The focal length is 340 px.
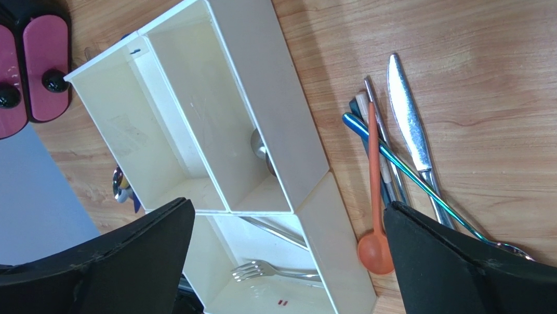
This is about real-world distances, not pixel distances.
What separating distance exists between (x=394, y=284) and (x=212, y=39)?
0.985 feet

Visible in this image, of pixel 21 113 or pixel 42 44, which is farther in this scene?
pixel 21 113

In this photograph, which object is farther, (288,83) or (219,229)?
(219,229)

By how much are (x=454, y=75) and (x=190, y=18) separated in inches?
7.72

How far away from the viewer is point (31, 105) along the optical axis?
46.3 cm

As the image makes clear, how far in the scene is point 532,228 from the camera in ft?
0.783

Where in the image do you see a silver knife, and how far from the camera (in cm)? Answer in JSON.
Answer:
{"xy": [408, 126], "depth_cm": 25.1}

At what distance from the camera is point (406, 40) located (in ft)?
0.745

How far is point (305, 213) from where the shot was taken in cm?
26.6

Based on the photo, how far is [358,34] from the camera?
0.242 metres

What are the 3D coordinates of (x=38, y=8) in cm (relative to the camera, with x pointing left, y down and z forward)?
(26.8, -16.6, 38.2)

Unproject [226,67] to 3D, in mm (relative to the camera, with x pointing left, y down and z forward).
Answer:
(48, -82, 313)

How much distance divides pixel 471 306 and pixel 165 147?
392 millimetres

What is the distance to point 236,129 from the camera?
313 millimetres

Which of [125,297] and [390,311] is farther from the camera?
[390,311]

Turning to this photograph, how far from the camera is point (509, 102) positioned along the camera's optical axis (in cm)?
21.0

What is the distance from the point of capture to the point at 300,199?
26.6 cm

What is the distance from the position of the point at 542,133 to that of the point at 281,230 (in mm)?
267

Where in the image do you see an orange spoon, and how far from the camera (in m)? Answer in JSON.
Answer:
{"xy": [374, 250], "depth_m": 0.319}
